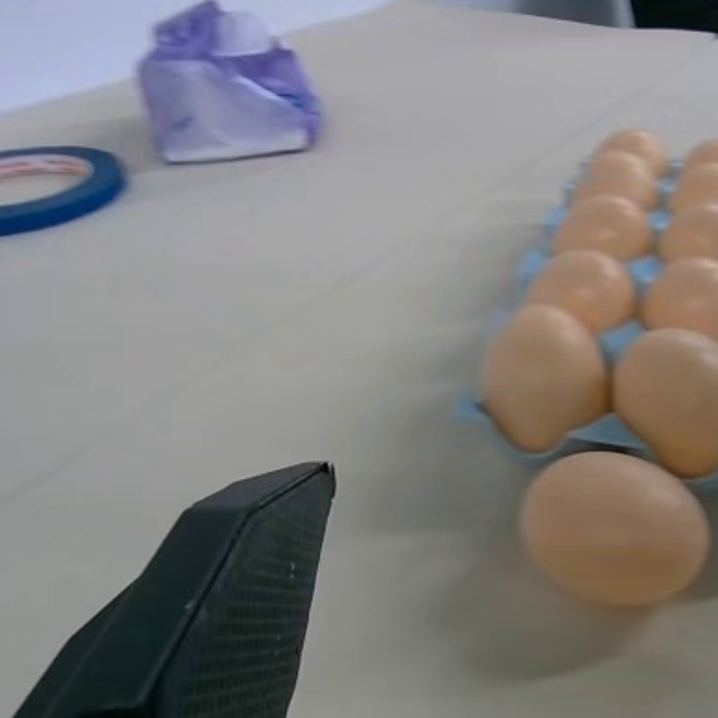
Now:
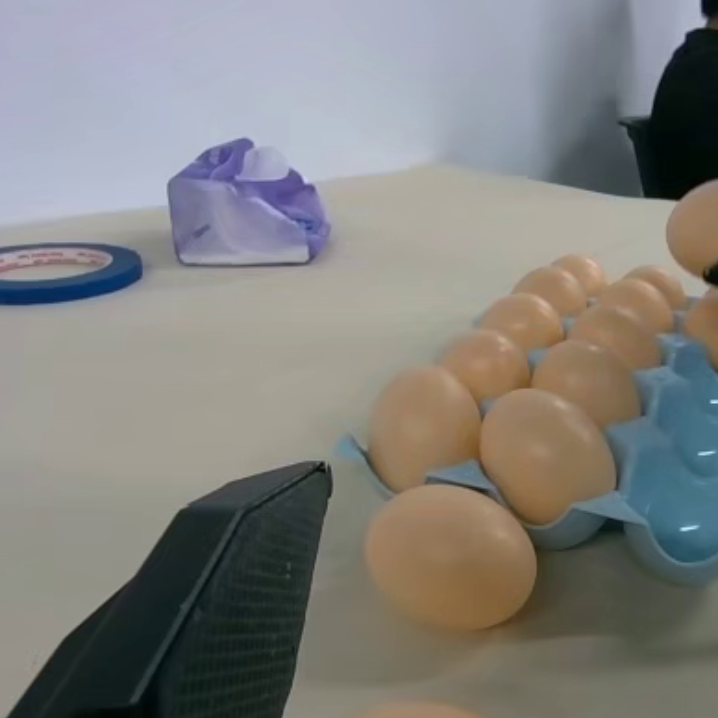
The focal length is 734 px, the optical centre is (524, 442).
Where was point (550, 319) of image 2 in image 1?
[637, 221]
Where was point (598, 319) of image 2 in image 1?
[693, 223]
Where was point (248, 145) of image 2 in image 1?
[218, 10]
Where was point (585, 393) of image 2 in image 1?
[707, 317]
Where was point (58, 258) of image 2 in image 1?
[24, 168]
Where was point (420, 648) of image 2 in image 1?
[596, 628]
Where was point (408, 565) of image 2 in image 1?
[576, 547]
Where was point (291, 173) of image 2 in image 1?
[272, 41]
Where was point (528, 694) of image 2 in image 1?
out of view
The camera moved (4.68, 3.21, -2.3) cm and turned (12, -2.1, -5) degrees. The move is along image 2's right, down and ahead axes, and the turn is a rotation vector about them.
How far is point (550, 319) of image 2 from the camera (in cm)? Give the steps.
Same point in image 1: (637, 221)
Lens distortion: small
Corrected for the turn = (637, 221) rotated by (-12, 2.1, 5) degrees = (672, 391)
Disparity in x = 672 − 550 = 122 px
Pixels from centre = 672 − 524 = 148 px
Depth = (focal length × move right − pixels from centre × move ahead) ÷ disparity = (734 × 4.68 − 148 × (-2.3)) ÷ 122 = (3435.12 − (-340.4)) ÷ 122 = 3775.52 ÷ 122 = 30.9 cm
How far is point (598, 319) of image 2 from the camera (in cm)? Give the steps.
Same point in image 1: (693, 223)
Lens distortion: small
Corrected for the turn = (693, 223) rotated by (-12, 2.1, 5) degrees = (726, 397)
Disparity in x = 726 − 598 = 128 px
Pixels from centre = 726 − 524 = 202 px
Depth = (focal length × move right − pixels from centre × move ahead) ÷ disparity = (734 × 4.68 − 202 × (-2.3)) ÷ 128 = (3435.12 − (-464.6)) ÷ 128 = 3899.72 ÷ 128 = 30.5 cm
